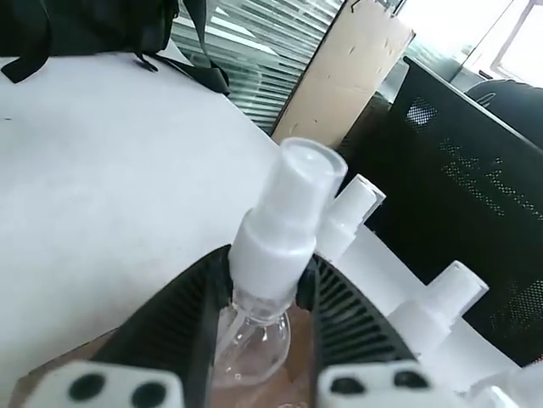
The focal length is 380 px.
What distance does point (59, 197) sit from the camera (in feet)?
0.937

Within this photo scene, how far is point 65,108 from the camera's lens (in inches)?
14.70

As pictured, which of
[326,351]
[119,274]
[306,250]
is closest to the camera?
[326,351]

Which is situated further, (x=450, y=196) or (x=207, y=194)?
(x=450, y=196)

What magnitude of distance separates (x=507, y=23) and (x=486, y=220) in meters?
2.031

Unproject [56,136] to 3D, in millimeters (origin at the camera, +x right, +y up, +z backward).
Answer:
(-194, 59, -336)

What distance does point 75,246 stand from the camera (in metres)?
0.261

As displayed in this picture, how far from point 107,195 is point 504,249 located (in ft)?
1.597

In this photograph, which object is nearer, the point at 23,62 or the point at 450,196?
the point at 23,62

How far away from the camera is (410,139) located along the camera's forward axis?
0.576m

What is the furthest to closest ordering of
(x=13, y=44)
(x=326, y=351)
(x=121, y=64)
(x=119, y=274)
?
(x=121, y=64) → (x=13, y=44) → (x=119, y=274) → (x=326, y=351)

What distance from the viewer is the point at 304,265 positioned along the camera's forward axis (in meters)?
0.126

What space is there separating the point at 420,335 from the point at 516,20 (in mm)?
2425

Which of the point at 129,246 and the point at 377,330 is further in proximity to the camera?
the point at 129,246

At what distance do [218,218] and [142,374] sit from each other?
299 mm

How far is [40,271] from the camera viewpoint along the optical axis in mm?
234

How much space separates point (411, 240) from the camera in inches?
24.20

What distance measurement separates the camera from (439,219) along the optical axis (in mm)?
569

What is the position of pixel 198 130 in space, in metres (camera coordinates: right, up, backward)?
(-0.102, 0.094, -0.488)

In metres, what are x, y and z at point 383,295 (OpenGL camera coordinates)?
(0.113, -0.099, -0.417)

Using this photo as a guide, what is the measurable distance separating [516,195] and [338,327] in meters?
0.484

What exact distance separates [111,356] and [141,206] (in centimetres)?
26.0

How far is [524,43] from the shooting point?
202.3 cm
